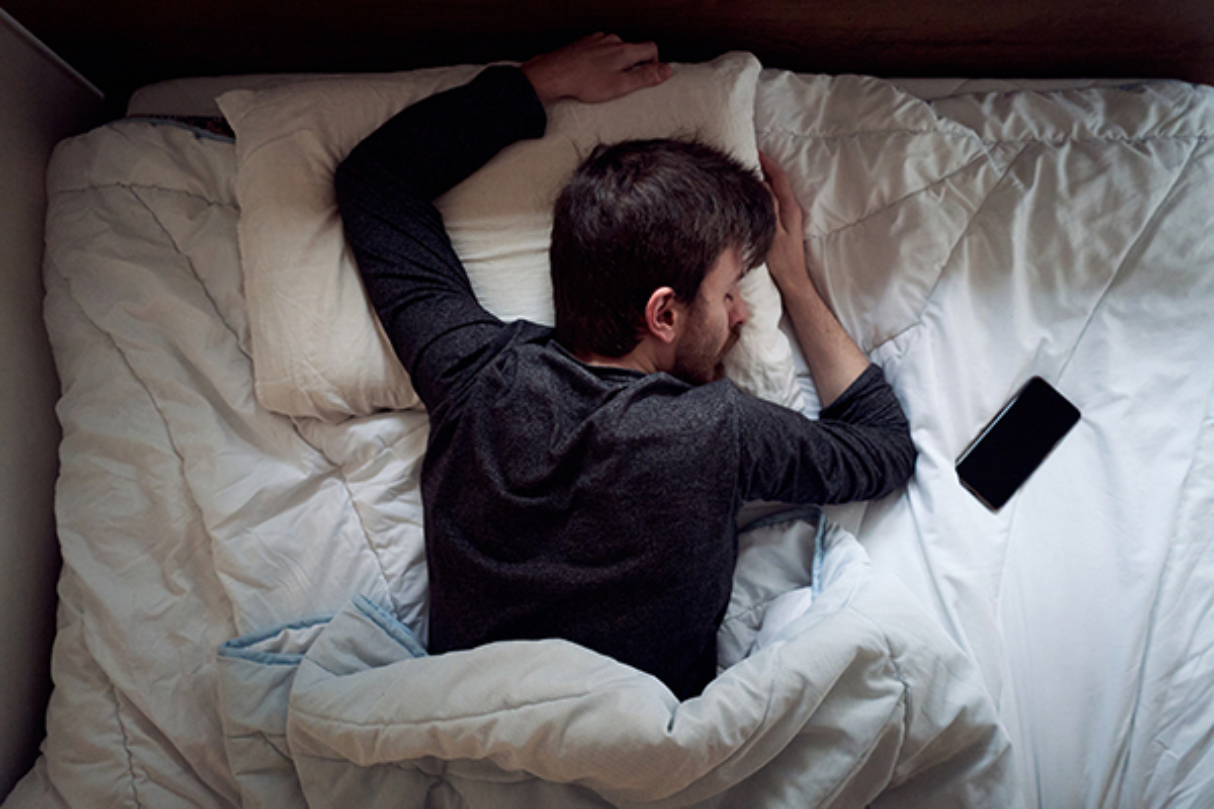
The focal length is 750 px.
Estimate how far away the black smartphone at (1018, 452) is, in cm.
91.3
